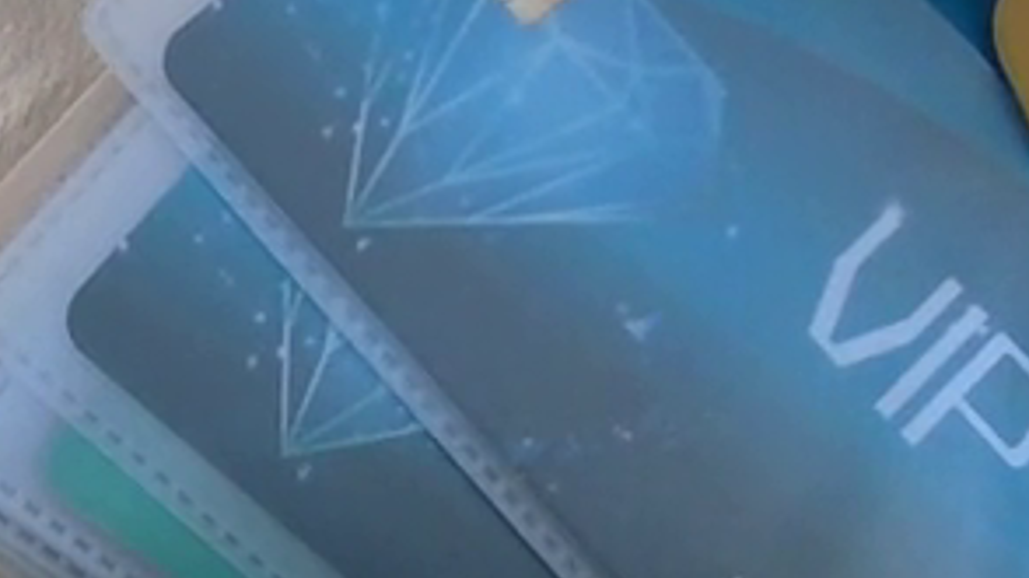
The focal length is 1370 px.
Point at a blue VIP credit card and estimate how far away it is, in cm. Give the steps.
Location: (614, 110)
Endpoints: (537, 541), (1002, 85)
Size in pixels = √((1002 − 537)² + (541 − 85)²) = 651 px
Physical size ≈ 5.1 cm
Depth = focal length × physical size ÷ size in pixels = 1370 × 5.1 ÷ 651 = 10.7 cm
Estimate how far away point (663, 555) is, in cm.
9.8
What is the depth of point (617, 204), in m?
0.10
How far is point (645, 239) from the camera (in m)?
0.10
